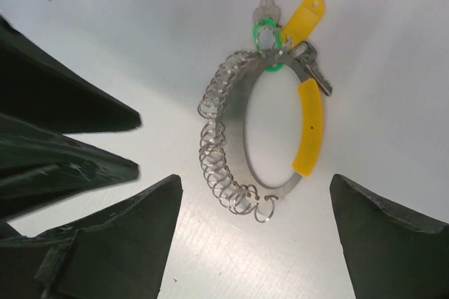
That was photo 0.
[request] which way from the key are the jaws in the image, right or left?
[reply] Left.
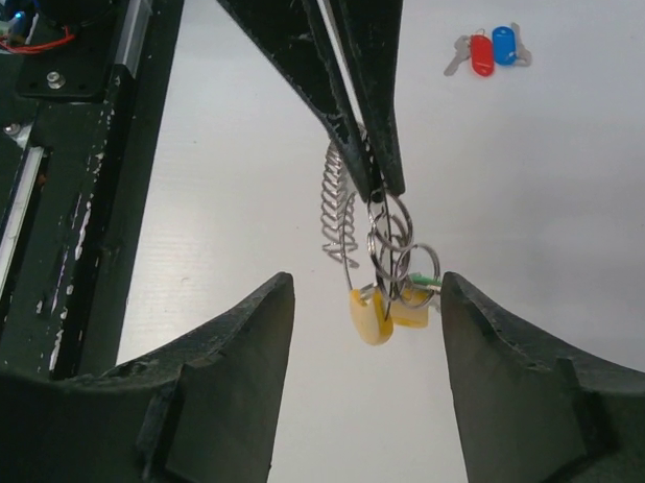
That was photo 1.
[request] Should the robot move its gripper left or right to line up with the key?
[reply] Right.
